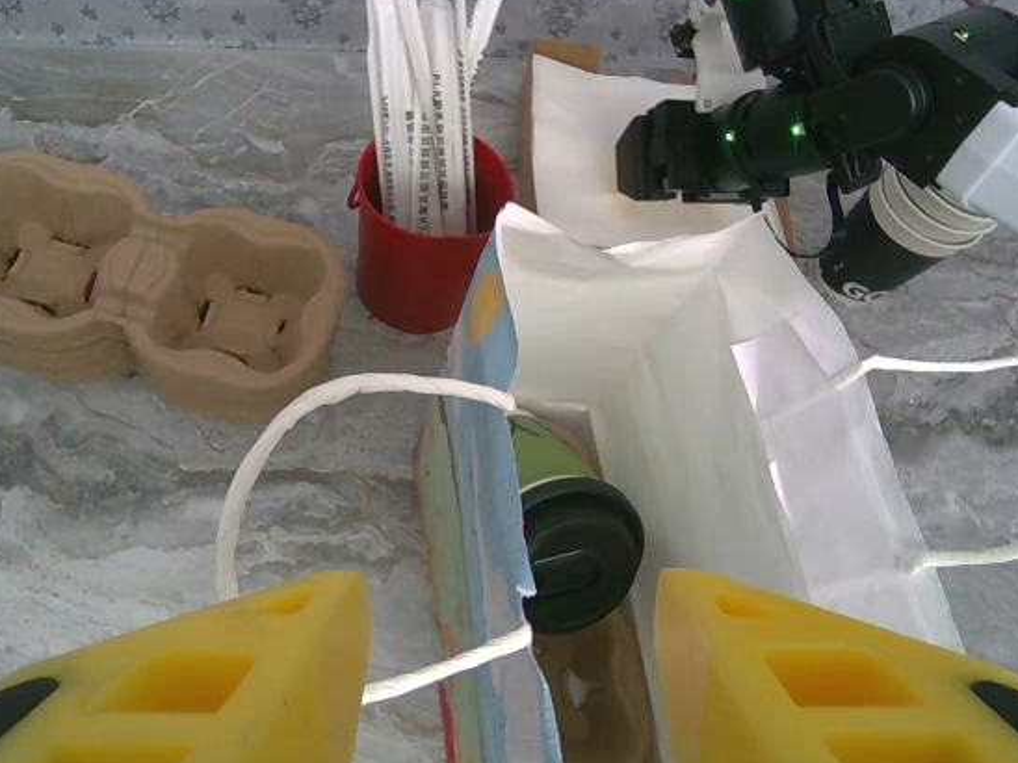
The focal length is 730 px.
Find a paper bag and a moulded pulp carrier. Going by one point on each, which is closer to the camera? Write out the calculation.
Paper bag: pixel (697, 390), depth ≈ 33.7 cm
Moulded pulp carrier: pixel (121, 288), depth ≈ 38.2 cm
Depths: 33.7 < 38.2
Closer: paper bag
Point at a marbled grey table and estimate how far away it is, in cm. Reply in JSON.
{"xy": [84, 502], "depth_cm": 43.1}
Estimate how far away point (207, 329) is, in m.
0.425
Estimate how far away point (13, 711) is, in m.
0.059
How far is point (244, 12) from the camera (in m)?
0.614
